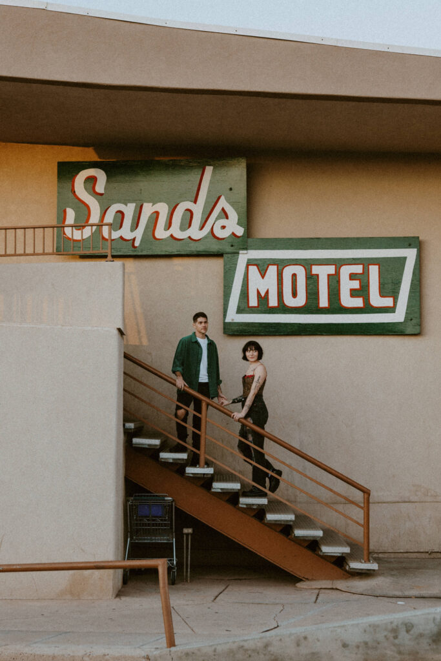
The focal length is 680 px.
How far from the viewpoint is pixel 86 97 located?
914 centimetres

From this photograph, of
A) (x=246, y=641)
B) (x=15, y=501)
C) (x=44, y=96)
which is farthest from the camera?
(x=44, y=96)

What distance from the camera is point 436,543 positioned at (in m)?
10.1

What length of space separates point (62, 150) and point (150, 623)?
24.3ft

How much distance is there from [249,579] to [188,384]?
282 cm

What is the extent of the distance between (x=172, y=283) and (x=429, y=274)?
3.99 meters

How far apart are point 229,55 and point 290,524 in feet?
20.2

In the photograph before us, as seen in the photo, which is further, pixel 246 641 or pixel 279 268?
pixel 279 268

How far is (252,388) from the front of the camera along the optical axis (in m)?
8.66

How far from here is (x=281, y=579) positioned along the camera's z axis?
30.4 ft

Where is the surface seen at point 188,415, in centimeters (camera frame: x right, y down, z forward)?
(-43, 112, 900)

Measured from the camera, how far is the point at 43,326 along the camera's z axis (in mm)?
7836

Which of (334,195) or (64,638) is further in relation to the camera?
(334,195)

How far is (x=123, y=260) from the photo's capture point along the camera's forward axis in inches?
422

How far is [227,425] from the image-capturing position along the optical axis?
34.0 feet

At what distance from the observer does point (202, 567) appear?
10.1m

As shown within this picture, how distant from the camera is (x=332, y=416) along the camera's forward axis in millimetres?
10430

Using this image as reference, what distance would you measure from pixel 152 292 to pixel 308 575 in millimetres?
4779

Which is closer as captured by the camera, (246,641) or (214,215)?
(246,641)

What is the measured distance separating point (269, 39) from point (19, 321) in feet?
16.1

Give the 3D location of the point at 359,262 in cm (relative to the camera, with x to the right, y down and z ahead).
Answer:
(216, -106, 1056)

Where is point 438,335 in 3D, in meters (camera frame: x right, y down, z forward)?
(3.35, 0.08, 10.48)

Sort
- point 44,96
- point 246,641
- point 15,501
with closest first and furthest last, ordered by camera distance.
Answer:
point 246,641, point 15,501, point 44,96
